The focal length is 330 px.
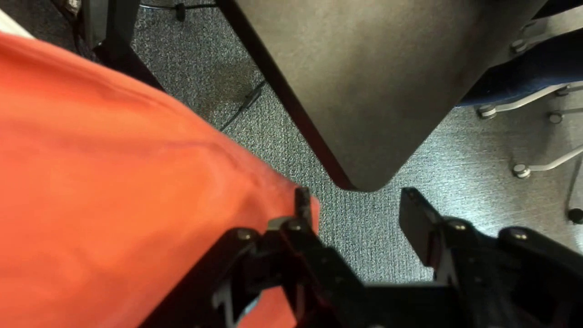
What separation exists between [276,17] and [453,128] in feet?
4.507

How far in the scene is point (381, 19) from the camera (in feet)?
0.588

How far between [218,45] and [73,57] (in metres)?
0.890

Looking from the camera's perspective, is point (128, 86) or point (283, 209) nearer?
point (128, 86)

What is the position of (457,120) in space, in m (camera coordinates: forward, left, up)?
(1.368, -0.676, 0.182)

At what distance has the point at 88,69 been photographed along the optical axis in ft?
0.442

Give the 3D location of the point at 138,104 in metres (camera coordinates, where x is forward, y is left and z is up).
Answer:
(0.150, 0.069, 0.027)

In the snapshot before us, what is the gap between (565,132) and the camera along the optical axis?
70.20 inches

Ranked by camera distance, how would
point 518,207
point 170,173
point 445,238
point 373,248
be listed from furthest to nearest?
point 518,207, point 373,248, point 170,173, point 445,238

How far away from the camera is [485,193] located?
1.431m

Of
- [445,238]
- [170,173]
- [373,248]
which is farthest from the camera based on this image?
[373,248]

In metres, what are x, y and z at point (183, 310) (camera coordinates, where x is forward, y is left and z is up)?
(0.085, 0.028, -0.037)

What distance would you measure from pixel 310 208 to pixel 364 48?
0.090m

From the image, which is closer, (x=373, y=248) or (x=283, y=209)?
(x=283, y=209)

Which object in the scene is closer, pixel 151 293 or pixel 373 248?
pixel 151 293

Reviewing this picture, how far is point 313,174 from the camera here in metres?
1.046

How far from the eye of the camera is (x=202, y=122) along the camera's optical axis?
0.551ft

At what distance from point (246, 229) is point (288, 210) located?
80 mm

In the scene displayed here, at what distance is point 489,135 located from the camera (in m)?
1.465

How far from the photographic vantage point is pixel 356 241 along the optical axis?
1.111 m

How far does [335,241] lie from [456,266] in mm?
1009

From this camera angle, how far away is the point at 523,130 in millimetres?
1593

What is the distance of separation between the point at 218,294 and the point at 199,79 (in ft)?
3.008
